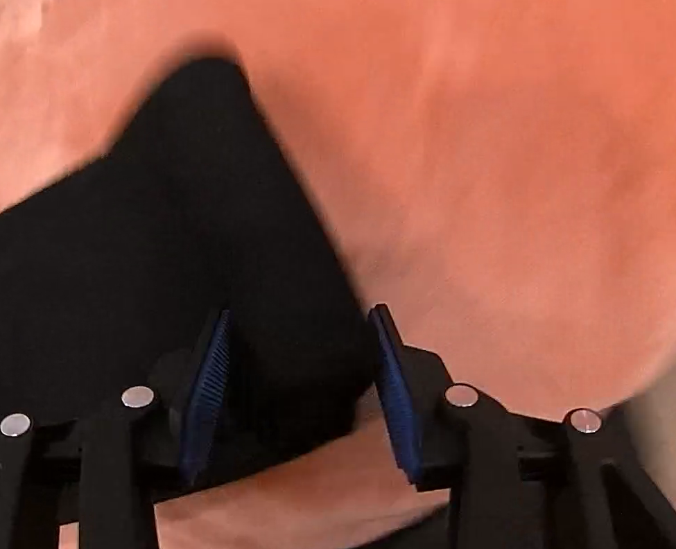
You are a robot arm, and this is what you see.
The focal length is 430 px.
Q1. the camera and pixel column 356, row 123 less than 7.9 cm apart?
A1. No.

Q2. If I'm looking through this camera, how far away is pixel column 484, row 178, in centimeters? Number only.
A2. 16.1

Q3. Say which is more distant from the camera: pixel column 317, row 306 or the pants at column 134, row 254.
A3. pants at column 134, row 254

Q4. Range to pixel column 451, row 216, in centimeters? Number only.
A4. 16.2

